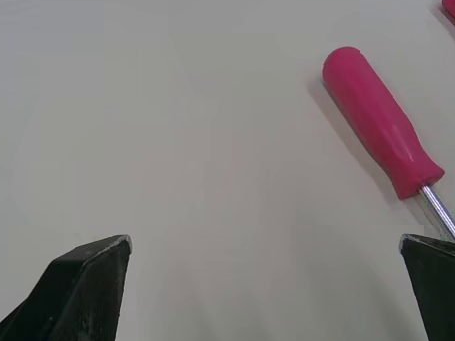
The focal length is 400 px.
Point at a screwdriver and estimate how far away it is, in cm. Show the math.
Location: (373, 113)
Edge pixels: (378, 163), (417, 137)
Apparent span = √((417 - 378)² + (163 - 137)²) = 47 px
True span ≈ 2.1 cm
Distance from the camera = focal length · true span / apparent span = 400 · 2.1 / 47 = 17.9 cm
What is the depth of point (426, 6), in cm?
24.8
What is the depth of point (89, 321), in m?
0.07
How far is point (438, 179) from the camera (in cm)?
18.1
